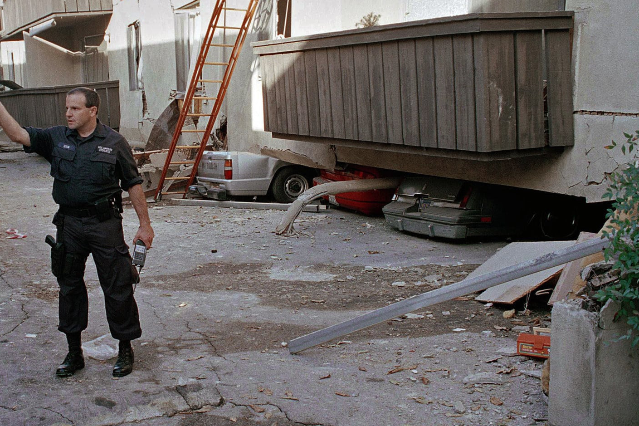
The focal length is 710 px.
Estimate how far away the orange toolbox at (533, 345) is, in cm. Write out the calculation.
Opposite edges: (516, 345), (550, 345)
Actual span ≈ 20.6 cm
Apparent span = 550 - 516 = 34 px
Distance from the camera = focal length * actual span / apparent span = 710 * 20.6 / 34 = 430.2 cm
